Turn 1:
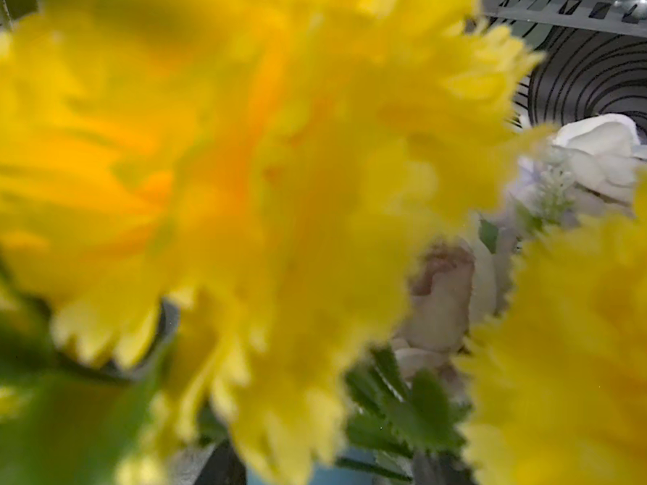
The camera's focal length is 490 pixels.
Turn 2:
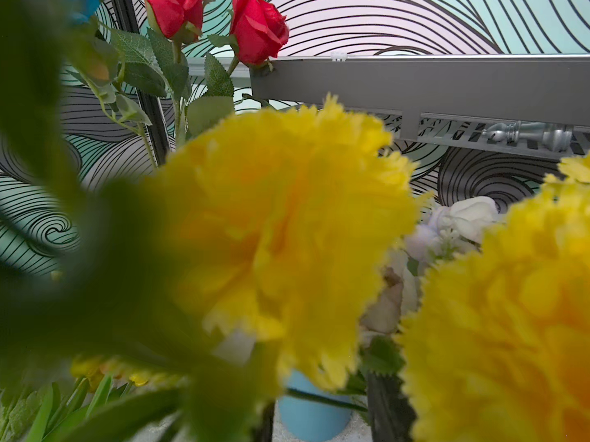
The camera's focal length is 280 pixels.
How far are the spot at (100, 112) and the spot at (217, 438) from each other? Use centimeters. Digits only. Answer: 76.2
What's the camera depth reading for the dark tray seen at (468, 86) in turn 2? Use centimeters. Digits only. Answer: 20.3
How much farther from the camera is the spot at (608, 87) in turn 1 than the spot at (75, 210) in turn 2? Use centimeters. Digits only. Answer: 29.2
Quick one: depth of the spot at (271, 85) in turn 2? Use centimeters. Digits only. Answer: 30.1
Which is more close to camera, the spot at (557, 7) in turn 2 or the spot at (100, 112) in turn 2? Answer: spot at (557, 7) in turn 2
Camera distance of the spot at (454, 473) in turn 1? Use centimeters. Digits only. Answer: 8.5
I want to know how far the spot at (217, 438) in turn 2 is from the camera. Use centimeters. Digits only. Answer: 6.4
